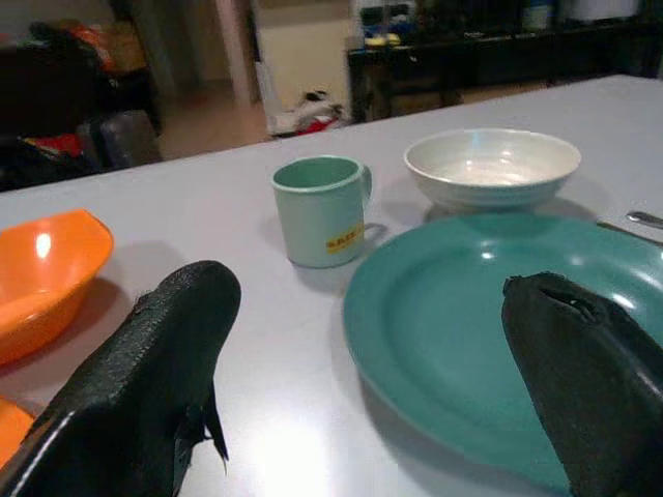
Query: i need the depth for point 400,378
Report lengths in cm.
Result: The camera is 23.4 cm from point 400,378.
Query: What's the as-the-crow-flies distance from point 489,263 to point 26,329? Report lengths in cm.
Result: It comes to 33.3 cm.
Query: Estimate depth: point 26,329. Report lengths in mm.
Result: It's 270 mm away.
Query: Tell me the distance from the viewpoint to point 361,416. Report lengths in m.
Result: 0.237 m or so.
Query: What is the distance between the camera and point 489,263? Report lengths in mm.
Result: About 338 mm.
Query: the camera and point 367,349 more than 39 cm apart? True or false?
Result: False
